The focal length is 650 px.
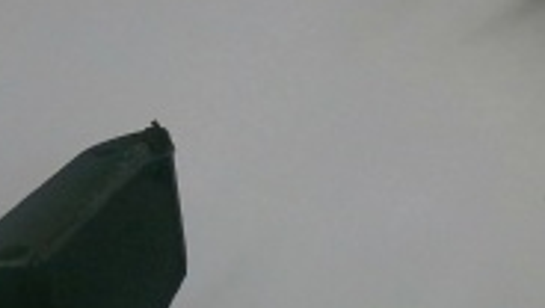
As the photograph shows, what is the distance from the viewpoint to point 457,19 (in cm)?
34.6

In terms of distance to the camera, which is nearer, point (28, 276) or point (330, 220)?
point (28, 276)

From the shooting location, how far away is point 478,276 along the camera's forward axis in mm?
209

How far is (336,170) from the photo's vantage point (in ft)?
0.83

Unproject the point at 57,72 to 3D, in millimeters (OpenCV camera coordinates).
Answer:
(-91, -35, 304)

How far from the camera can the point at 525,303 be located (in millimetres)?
200

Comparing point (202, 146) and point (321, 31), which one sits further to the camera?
point (321, 31)

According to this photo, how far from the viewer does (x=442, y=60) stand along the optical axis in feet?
1.03

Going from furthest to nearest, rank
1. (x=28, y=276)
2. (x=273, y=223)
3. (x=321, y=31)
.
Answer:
(x=321, y=31) → (x=273, y=223) → (x=28, y=276)

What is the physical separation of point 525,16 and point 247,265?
0.766 feet

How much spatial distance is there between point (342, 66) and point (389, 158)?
0.225 feet

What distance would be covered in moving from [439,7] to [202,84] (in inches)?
5.80

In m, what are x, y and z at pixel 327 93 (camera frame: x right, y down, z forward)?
(0.025, -0.027, 0.292)

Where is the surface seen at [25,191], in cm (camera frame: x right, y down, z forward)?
(-8.5, 1.4, 24.6)

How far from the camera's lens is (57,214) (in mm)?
79

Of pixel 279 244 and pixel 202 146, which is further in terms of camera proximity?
pixel 202 146

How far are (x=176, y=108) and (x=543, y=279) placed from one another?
0.16 m

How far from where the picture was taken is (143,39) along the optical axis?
0.33 meters

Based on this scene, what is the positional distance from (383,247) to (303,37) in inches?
5.64

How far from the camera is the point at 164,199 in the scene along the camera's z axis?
3.75 inches

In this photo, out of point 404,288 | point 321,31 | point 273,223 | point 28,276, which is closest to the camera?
point 28,276

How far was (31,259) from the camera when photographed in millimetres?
71

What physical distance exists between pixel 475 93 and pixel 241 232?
0.444 ft
